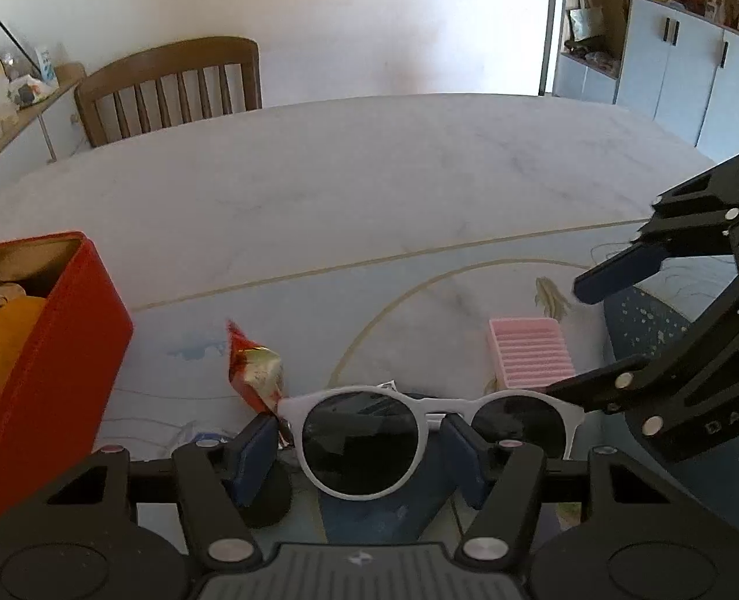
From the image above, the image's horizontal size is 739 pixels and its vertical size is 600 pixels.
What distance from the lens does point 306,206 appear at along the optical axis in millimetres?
301

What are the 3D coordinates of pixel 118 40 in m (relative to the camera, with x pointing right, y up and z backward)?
(-0.598, 0.637, -0.784)

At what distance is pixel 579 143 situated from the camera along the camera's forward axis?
39.6 centimetres

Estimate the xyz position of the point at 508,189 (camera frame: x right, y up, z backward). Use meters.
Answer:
(0.107, 0.086, -0.317)

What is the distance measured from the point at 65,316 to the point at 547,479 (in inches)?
7.39

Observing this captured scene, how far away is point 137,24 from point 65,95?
25.2cm

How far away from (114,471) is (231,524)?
0.032 meters

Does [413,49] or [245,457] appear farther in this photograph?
[413,49]

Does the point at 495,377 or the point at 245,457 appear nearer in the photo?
the point at 245,457

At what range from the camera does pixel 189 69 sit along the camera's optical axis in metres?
0.840

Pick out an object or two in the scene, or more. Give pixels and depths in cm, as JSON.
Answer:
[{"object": "white-framed sunglasses", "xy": [422, 431], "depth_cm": 14.5}, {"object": "red tin box", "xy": [44, 350], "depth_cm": 13.9}, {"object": "pale marble table", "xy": [364, 176], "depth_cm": 33.0}, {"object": "wooden chair", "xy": [174, 60], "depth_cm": 82.0}, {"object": "pink ridged tray", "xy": [532, 353], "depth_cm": 19.6}]

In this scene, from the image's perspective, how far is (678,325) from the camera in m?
0.216

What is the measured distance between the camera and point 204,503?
0.070 meters

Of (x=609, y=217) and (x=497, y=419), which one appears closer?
(x=497, y=419)

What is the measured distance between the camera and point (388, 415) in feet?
0.483

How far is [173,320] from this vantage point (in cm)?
22.4

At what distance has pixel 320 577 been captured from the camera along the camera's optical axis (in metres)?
0.051

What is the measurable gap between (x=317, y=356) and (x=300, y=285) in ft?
0.169
